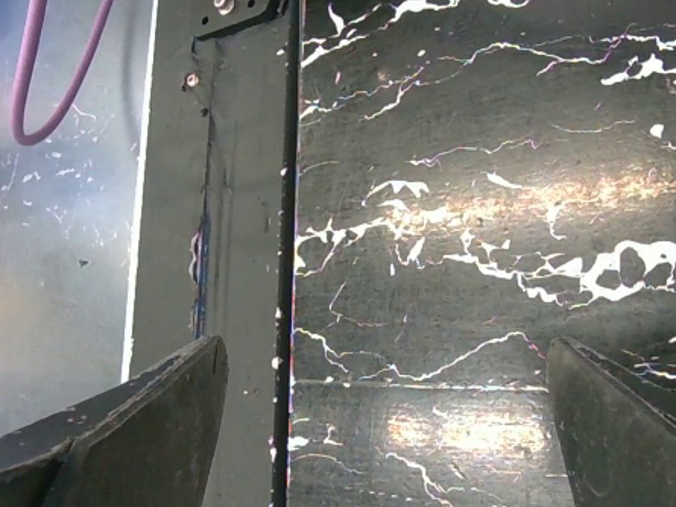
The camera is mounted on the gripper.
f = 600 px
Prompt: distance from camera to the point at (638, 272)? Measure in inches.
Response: roughly 9.7 inches

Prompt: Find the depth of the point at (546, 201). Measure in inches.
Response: roughly 10.8 inches

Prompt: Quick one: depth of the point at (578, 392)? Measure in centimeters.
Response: roughly 12.1 centimeters

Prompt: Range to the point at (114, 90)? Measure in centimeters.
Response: roughly 46.8 centimeters

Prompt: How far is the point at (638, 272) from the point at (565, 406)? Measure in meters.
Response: roughly 0.143 meters

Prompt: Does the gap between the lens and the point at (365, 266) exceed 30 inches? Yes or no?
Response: no

